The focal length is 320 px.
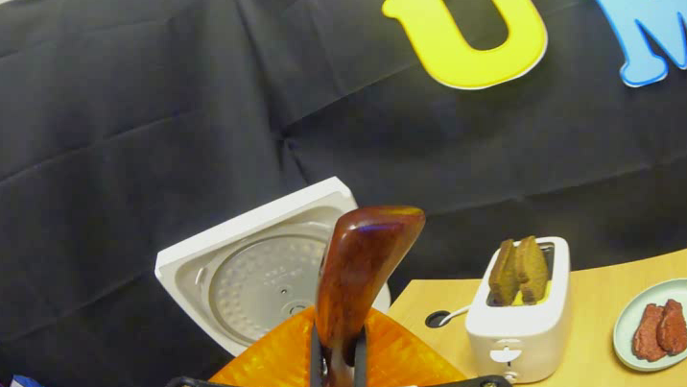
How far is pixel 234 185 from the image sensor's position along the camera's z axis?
1012 millimetres

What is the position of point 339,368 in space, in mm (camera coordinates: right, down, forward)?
(-1, 72, 95)

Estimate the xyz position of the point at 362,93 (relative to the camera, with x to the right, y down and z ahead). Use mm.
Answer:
(48, -284, 739)

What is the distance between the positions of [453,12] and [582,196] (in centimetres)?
50.2

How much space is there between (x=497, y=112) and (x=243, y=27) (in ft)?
3.124

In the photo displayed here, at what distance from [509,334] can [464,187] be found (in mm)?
468

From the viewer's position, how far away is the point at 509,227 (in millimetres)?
654

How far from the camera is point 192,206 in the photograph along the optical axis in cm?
89.4

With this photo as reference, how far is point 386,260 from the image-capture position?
8.4 cm

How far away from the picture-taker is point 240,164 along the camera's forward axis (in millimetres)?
1040

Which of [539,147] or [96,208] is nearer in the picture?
[539,147]

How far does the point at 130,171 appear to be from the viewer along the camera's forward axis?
0.762m

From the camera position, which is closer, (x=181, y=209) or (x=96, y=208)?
(x=96, y=208)

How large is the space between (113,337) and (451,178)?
108.4 cm

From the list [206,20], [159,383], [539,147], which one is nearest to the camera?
[539,147]

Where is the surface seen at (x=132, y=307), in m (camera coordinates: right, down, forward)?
(-0.634, 0.409, 0.715)

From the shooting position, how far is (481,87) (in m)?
0.530

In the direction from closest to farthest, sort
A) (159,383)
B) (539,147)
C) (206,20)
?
(539,147)
(159,383)
(206,20)

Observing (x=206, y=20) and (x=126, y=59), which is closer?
(x=126, y=59)

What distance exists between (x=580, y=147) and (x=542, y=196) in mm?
152

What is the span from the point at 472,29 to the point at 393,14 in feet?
0.586

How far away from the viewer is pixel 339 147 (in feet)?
2.850

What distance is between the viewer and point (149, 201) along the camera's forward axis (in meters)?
0.795
